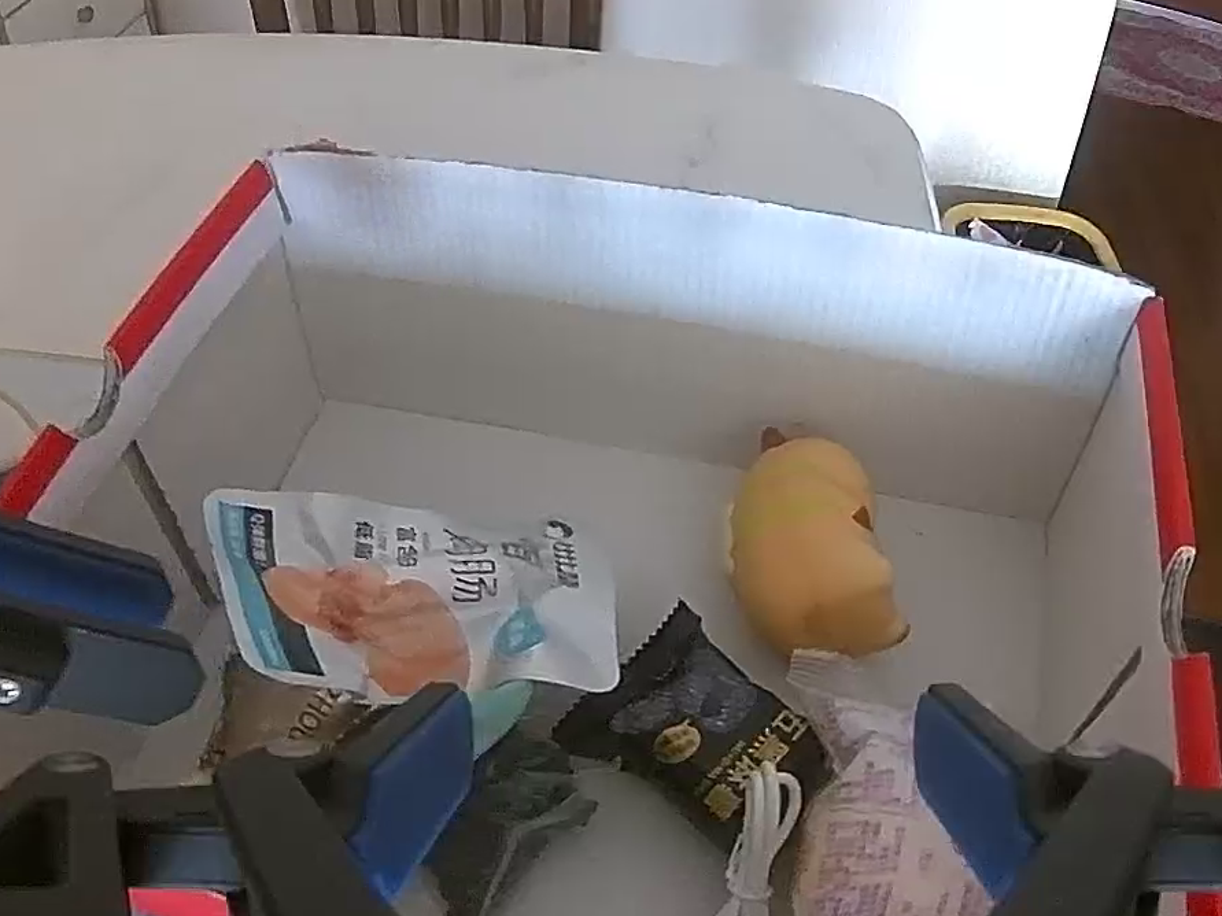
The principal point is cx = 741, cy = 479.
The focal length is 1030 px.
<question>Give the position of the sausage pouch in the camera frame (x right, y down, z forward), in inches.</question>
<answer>(-2.8, 1.2, 10.1)</answer>
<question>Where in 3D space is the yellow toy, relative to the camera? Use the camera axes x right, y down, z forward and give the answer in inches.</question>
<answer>(1.3, 1.0, 10.9)</answer>
